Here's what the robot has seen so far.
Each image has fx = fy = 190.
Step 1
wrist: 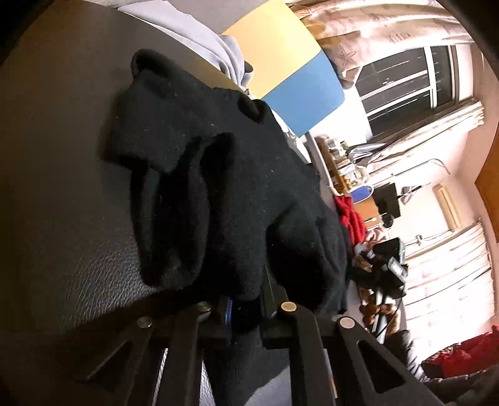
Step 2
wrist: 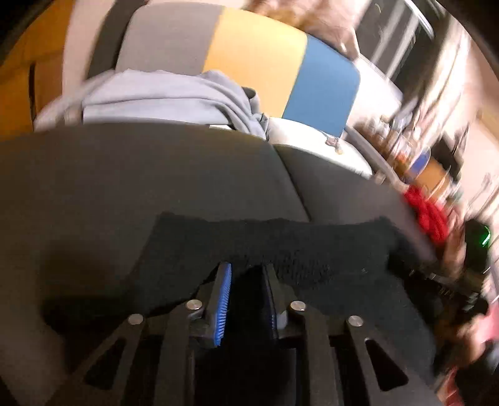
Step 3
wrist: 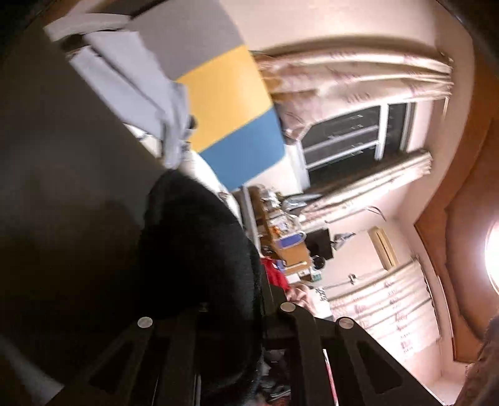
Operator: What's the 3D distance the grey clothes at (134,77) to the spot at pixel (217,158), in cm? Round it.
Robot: 63
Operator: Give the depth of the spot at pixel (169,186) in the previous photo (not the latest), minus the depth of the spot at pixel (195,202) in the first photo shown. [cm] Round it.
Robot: 7
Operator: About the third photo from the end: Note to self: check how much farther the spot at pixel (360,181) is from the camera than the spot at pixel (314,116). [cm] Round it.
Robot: 51
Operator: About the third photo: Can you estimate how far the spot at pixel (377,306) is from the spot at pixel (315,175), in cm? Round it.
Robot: 246
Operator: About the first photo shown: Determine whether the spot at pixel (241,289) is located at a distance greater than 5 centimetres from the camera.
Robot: yep
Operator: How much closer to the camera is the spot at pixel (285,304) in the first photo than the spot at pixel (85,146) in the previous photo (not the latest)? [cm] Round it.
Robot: 10
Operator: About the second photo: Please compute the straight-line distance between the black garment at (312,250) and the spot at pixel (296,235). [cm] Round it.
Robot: 2
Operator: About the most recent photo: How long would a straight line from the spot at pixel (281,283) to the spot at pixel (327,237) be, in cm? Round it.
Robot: 204
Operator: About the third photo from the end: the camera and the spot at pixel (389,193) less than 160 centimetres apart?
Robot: nope
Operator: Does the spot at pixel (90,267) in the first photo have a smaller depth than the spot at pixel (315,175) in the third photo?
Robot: yep
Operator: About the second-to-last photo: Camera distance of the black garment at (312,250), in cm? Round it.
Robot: 18
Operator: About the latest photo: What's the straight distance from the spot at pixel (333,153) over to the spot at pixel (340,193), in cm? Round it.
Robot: 40
